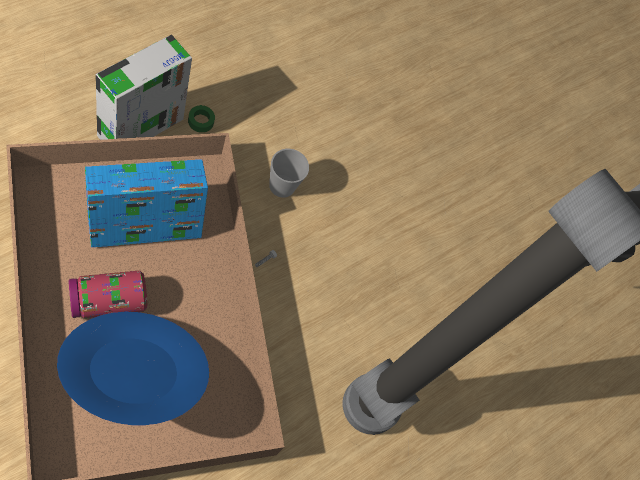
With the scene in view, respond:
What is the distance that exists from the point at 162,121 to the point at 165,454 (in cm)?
62.7

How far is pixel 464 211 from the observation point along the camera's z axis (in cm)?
173.8

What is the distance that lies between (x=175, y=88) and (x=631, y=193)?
2.808 ft

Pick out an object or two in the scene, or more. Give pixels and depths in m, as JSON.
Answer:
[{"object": "box", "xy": [145, 202], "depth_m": 1.435}]

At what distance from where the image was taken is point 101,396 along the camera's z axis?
1305 mm

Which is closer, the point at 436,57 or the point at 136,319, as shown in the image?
the point at 136,319

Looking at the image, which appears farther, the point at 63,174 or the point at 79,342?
the point at 63,174

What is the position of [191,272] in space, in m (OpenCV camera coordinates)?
(-0.237, 0.060, 1.545)

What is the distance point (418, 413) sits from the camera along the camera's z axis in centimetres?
153.5

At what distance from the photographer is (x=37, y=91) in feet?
5.350

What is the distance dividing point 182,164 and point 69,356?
1.230 ft

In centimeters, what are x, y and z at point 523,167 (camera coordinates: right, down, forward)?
(44.1, -15.7, 181.8)

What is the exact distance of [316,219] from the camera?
5.421 feet

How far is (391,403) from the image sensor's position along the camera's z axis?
139.1cm

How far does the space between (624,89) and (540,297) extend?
3.630 ft

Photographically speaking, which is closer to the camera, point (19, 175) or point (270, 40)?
point (19, 175)

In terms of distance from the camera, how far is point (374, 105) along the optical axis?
179.7 cm

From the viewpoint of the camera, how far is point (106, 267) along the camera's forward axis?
151.3 centimetres
